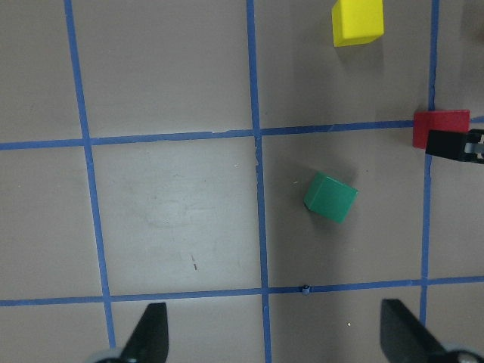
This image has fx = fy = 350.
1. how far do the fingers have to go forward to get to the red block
29 centimeters
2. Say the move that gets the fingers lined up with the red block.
25 centimeters right, then 10 centimeters up
